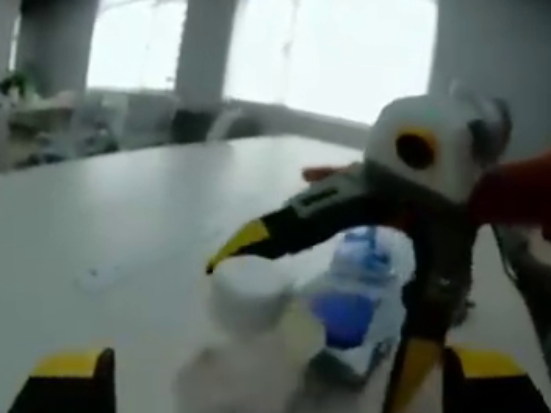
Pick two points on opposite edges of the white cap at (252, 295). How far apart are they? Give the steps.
Actual size ≈ 2.9 cm
Edges: (212, 295), (290, 295)
Size in the image = 290 − 212 = 78 px
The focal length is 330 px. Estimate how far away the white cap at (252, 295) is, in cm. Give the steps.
Depth = focal length × actual size / size in the image = 330 × 2.9 / 78 = 12.3 cm
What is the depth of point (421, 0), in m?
1.980
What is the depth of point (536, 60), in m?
1.668
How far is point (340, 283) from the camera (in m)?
0.451
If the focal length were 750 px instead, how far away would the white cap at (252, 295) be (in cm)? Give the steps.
Depth = focal length × actual size / size in the image = 750 × 2.9 / 78 = 27.9 cm
